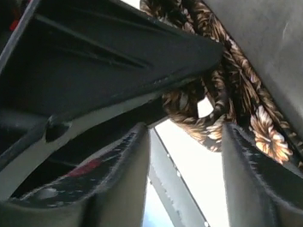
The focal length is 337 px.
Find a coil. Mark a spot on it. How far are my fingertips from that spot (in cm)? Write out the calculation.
Where the fingertips would meet: at (185, 129), depth ≈ 14.9 cm
Coil: at (251, 106), depth ≈ 15.5 cm
Ahead = object depth − fingertip depth = 15.5 − 14.9 = 0.6 cm
Right of the fingertips ≈ 3.0 cm
Down from the fingertips ≈ -0.9 cm
Distance = √(ahead² + right² + down²) = √(0.6² + 3.0² + (-0.9)²) = 3.2 cm
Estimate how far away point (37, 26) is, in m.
0.127
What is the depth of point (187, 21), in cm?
18.0
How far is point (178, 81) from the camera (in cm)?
14.2
